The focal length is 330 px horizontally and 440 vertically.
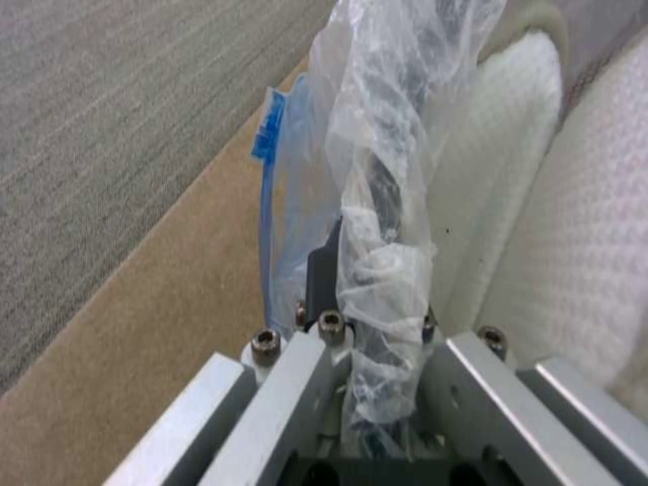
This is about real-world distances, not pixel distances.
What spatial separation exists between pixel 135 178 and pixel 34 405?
0.953 feet

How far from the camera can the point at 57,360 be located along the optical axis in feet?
1.322

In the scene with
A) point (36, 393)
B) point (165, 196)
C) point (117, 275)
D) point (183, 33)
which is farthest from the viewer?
point (183, 33)

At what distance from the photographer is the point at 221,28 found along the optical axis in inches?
32.59

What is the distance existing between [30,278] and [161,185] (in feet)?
0.668

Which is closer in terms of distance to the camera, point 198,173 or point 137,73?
point 198,173

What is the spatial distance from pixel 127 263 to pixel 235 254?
0.505 ft

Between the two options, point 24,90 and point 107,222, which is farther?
point 24,90

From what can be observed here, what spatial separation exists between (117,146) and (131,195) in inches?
4.08

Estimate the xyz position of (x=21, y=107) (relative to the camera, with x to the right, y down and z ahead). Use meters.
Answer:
(-0.562, -0.189, 0.610)

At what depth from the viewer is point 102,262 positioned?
479mm

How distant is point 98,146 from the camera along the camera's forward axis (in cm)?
58.8

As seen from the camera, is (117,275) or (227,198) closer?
(117,275)

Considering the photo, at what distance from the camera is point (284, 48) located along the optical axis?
816 millimetres

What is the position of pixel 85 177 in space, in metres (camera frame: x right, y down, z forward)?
(-0.400, -0.082, 0.550)

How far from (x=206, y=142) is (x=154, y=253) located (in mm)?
206

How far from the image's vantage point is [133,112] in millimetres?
642

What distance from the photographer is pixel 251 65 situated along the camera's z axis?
0.762m

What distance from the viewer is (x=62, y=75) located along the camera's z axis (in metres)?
0.669

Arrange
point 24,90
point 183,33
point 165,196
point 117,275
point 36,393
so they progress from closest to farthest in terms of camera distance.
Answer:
1. point 36,393
2. point 117,275
3. point 165,196
4. point 24,90
5. point 183,33

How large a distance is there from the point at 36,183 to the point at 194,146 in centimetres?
24.9

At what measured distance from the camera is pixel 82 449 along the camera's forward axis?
36.3cm

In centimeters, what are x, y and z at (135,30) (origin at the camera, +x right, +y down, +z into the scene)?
(-44.7, -37.9, 77.8)
